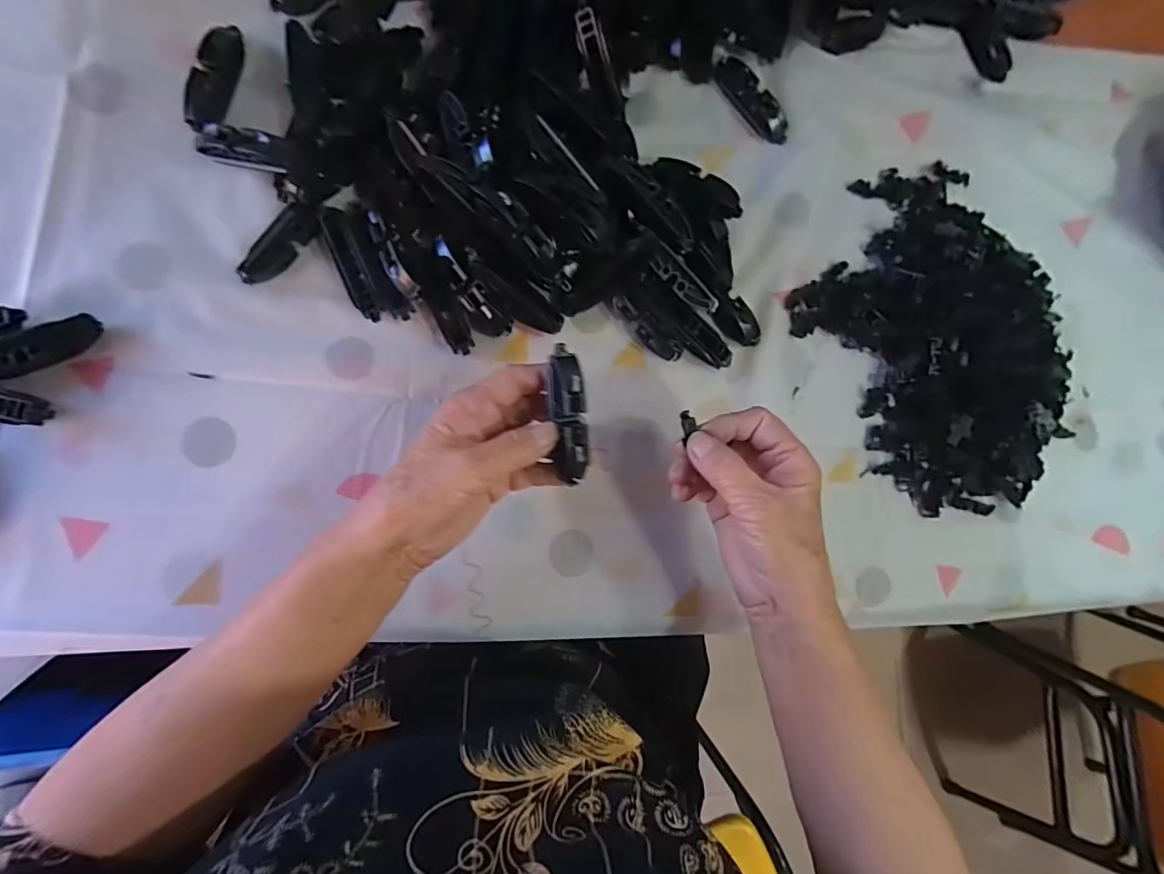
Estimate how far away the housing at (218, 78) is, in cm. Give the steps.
Endpoints: (232, 25), (196, 131)
True size: about 7.7 cm
Size in pixels = sqrt((232 - 196)^2 + (131 - 25)^2) = 112 px
Focal length: about 490 px
Depth = focal length * true size / size in pixels = 490 * 7.7 / 112 = 33.7 cm
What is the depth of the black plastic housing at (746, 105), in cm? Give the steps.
Endpoints: (717, 60), (785, 140)
True size: about 8.7 cm
Size in pixels = sqrt((785 - 717)^2 + (140 - 60)^2) = 105 px
Depth = focal length * true size / size in pixels = 490 * 8.7 / 105 = 40.6 cm
